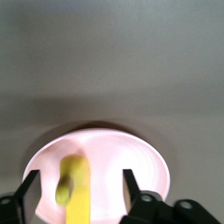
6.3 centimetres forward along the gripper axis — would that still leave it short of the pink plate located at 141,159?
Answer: yes
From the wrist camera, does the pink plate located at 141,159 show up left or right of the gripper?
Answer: right
